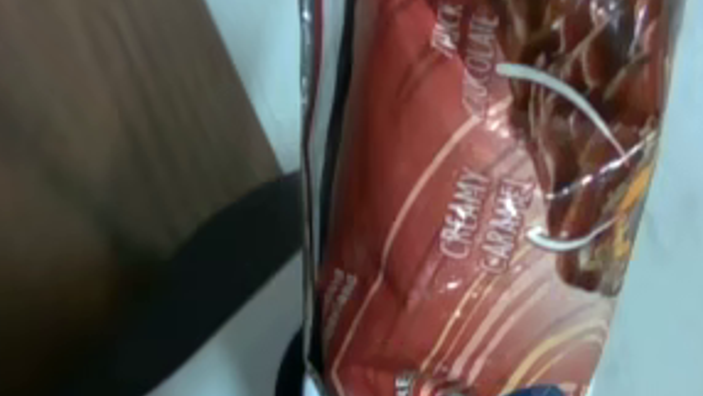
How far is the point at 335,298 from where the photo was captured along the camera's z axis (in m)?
0.078

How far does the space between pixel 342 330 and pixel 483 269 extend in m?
0.015

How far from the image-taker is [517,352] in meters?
0.078

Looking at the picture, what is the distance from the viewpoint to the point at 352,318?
3.04 inches

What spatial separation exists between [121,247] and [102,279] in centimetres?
1.1

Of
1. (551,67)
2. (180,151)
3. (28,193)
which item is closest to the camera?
(551,67)

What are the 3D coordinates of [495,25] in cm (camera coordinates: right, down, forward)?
(1.3, -1.6, 7.4)

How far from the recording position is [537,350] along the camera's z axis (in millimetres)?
79

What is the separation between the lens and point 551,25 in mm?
74

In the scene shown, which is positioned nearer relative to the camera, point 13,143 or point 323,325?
point 323,325

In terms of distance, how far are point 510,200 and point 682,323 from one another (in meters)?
0.167

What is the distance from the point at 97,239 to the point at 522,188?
0.438 feet

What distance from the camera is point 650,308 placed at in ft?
0.724

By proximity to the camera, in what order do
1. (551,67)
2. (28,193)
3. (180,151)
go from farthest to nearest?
(180,151), (28,193), (551,67)

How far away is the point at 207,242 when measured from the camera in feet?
0.677

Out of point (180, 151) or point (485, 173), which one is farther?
point (180, 151)

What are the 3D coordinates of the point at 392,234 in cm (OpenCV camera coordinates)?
(0.4, 0.4, 7.6)

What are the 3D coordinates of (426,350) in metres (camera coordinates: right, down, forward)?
(0.007, 0.015, 0.076)

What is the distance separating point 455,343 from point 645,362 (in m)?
0.172

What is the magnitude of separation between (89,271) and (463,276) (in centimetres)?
12.7

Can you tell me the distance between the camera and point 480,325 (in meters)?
0.076

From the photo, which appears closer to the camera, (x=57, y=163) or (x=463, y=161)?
(x=463, y=161)

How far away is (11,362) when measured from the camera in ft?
0.524
